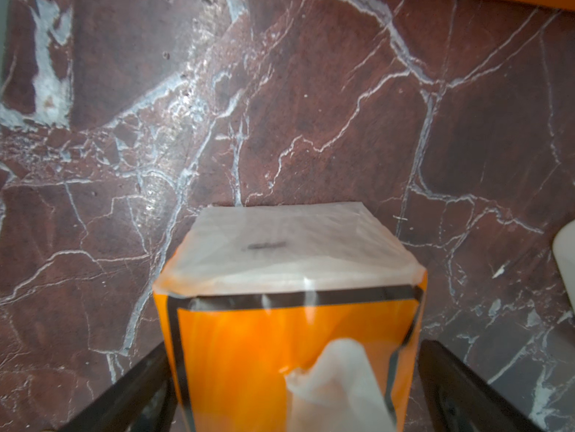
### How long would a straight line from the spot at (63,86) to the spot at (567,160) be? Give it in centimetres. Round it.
28 centimetres

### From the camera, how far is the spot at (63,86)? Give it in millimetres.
128 millimetres

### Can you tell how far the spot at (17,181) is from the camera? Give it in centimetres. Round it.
14 centimetres

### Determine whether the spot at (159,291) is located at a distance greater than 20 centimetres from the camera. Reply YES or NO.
NO

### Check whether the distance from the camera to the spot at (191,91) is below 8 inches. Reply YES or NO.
YES

